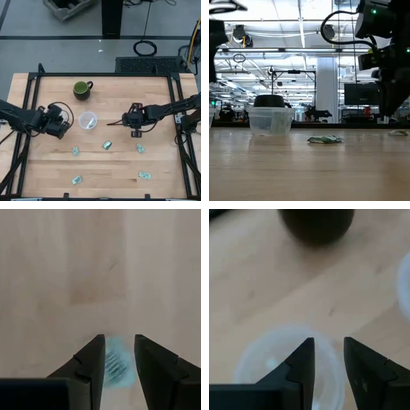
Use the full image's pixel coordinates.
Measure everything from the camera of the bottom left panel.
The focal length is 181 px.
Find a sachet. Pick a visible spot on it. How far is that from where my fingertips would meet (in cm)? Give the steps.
Where the fingertips would meet: at (119, 341), depth ≈ 10.9 cm
Sachet: at (116, 362), depth ≈ 16.4 cm
Forward = object depth - fingertip depth = 16.4 - 10.9 = 5.5 cm
Right of the fingertips ≈ 0.3 cm
Down from the fingertips ≈ 2.9 cm
Distance = sqrt(forward^2 + right^2 + down^2) = sqrt(5.5^2 + 0.3^2 + 2.9^2) = 6.2 cm
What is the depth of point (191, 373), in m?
0.061
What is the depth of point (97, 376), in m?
0.073
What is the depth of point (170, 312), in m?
0.172
